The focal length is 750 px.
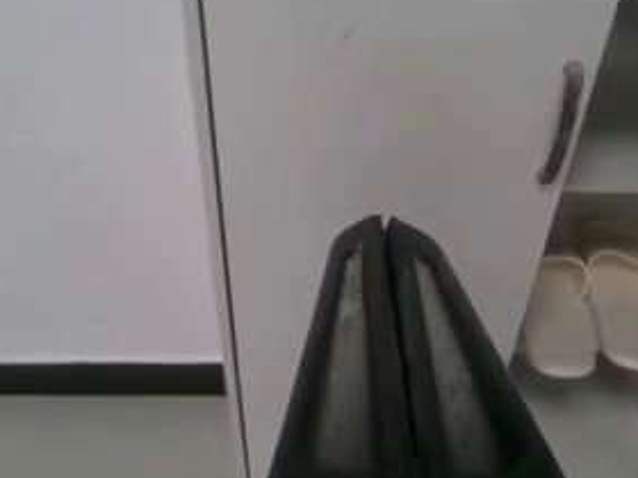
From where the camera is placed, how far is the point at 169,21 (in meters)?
0.68

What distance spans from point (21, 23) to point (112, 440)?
1.823 ft

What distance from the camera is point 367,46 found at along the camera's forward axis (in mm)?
416

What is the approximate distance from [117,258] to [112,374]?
21.4cm

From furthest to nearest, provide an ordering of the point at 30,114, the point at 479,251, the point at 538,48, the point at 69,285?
the point at 69,285 > the point at 30,114 > the point at 479,251 > the point at 538,48

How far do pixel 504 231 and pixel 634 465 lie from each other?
0.48 m

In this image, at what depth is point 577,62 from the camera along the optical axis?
429 millimetres

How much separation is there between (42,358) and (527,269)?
2.326 ft

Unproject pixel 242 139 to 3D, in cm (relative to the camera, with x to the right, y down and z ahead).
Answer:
(-4.6, -5.9, 45.1)

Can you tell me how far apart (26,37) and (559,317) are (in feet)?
1.85

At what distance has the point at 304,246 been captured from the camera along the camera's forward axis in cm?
51.3

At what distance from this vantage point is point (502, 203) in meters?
0.50

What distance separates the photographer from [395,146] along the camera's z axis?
1.517 feet

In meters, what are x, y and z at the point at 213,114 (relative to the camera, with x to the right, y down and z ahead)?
(-0.061, -0.072, 0.439)

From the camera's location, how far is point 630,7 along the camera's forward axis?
68.4cm

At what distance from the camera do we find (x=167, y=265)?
890 millimetres

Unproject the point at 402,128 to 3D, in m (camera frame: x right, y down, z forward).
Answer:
(0.050, -0.066, 0.453)

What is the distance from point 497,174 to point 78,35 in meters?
0.42

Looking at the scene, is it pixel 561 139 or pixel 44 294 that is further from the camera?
pixel 44 294

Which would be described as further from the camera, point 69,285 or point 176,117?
point 69,285

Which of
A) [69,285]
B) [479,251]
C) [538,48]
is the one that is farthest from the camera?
[69,285]

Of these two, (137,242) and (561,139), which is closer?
(561,139)

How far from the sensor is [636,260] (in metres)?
0.75
